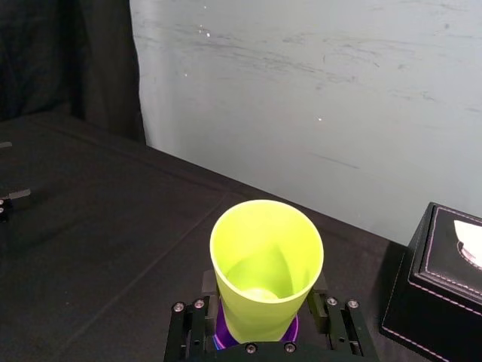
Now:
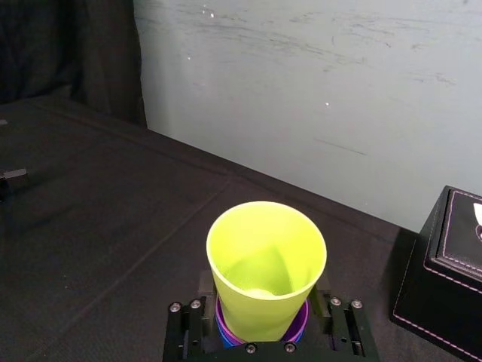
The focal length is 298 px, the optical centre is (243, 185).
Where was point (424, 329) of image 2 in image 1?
[411, 341]
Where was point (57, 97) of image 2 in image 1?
[57, 114]
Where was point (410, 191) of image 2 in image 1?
[402, 204]
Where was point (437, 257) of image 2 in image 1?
[420, 272]
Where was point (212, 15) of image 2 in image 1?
[208, 34]
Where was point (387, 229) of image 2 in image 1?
[377, 243]
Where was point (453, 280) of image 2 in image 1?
[435, 294]
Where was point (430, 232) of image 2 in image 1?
[415, 247]
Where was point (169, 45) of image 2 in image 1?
[167, 62]
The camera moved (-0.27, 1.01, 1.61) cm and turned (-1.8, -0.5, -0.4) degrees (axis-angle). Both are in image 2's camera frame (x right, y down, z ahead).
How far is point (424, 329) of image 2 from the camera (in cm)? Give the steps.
Match in image 1: (411, 341)
Lens distortion: small
Without the rotation = (411, 341) rotated by (1.8, 0.5, 0.4) degrees = (411, 331)
Disparity in x = 411 - 424 = -13 px
Pixels from centre = 411 - 243 = 168 px
Depth = (focal length * move right - pixels from centre * move ahead) / disparity = (298 * (-0.27) - 168 * 1.61) / (-13) = (-80.46 - 270.48) / (-13) = -350.94 / (-13) = 27.0 cm
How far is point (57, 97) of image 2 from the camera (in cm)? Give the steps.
Match in image 1: (57, 114)
Lens distortion: small
Without the rotation = (57, 114) rotated by (1.8, 0.5, 0.4) degrees = (60, 103)
Disparity in y = 103 - 97 = 6 px, too small to triangulate
Depth ~ 72.1 cm
